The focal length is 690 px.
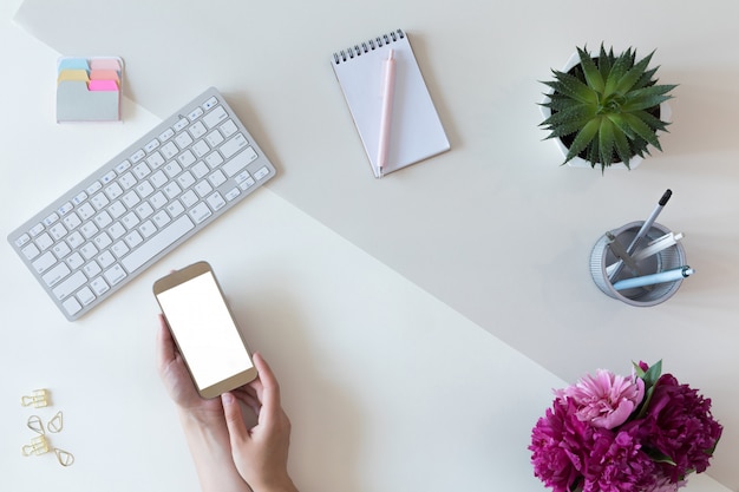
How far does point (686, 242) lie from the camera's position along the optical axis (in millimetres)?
953

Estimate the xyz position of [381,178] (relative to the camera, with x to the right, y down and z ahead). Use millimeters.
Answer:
(17, -92, 944)

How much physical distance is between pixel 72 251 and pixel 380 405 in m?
0.46

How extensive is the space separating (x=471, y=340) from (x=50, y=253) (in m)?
0.57

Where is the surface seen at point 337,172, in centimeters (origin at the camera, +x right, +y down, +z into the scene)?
(-4, -10, 94)

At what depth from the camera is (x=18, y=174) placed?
3.04 feet

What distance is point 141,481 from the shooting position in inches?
35.8

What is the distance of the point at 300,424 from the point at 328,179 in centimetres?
33

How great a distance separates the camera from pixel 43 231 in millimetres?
913

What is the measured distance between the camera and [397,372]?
0.94m

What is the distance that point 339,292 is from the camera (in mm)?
937

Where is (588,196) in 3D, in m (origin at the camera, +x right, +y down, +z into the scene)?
(0.30, -0.07, 0.96)

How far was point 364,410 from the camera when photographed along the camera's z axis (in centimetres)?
93

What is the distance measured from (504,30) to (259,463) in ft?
2.19

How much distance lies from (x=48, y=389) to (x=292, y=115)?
485 mm

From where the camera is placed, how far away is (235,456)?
0.90 m

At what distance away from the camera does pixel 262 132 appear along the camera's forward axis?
0.94 m

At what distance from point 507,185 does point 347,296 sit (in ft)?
0.87
